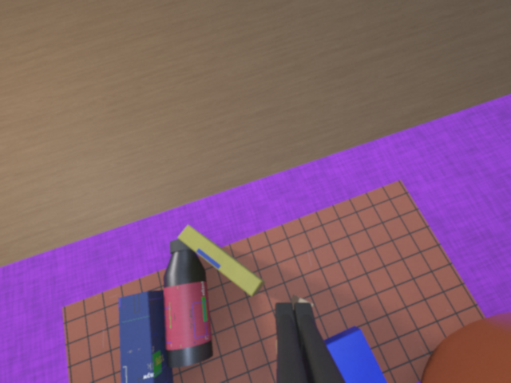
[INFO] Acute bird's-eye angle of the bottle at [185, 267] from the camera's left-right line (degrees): 81
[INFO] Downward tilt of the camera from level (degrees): 70
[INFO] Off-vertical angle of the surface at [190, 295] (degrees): 62
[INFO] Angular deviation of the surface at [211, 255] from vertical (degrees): 90
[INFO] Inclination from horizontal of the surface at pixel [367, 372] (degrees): 0
